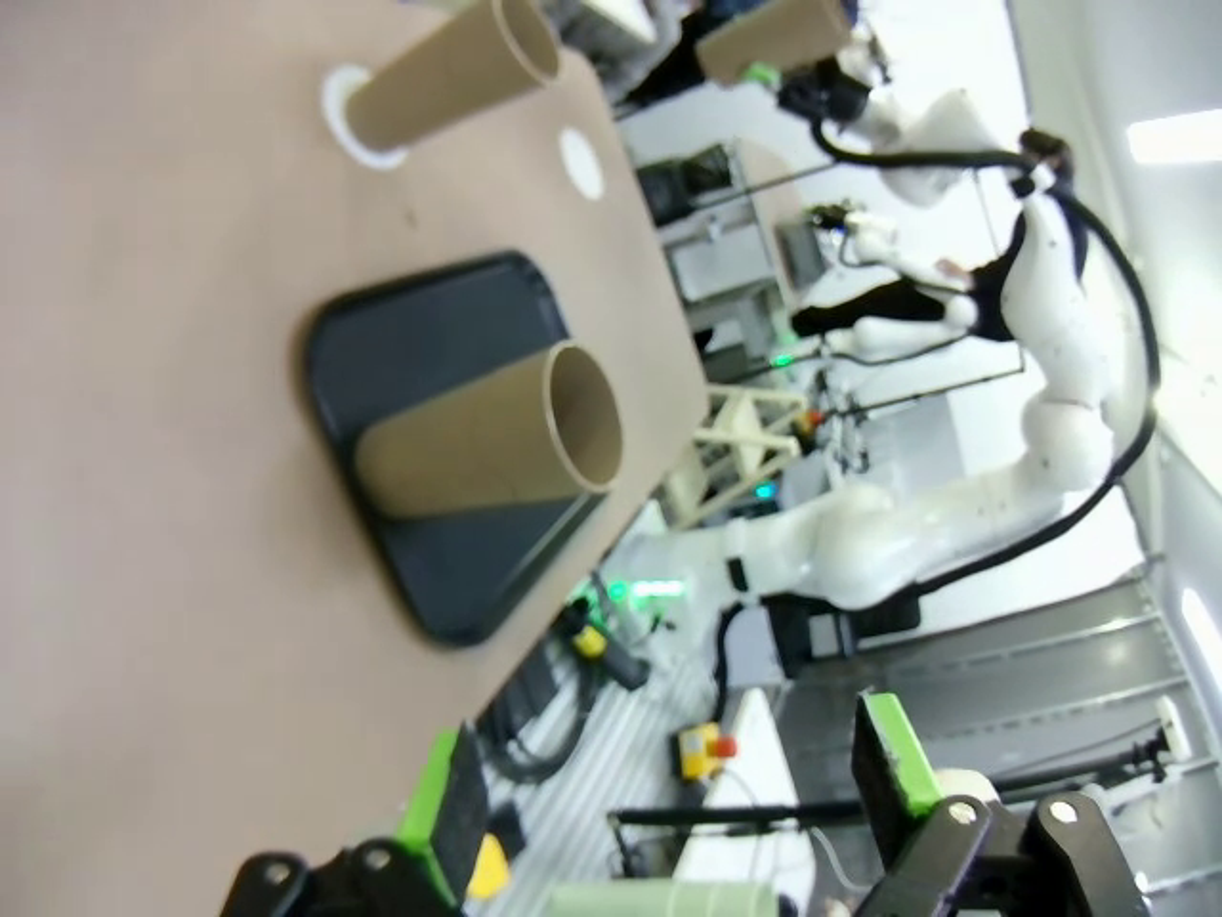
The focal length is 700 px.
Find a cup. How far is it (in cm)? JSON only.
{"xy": [524, 434], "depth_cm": 35.5}
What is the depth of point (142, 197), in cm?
30.8
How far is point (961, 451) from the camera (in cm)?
237.4
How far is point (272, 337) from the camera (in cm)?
38.6
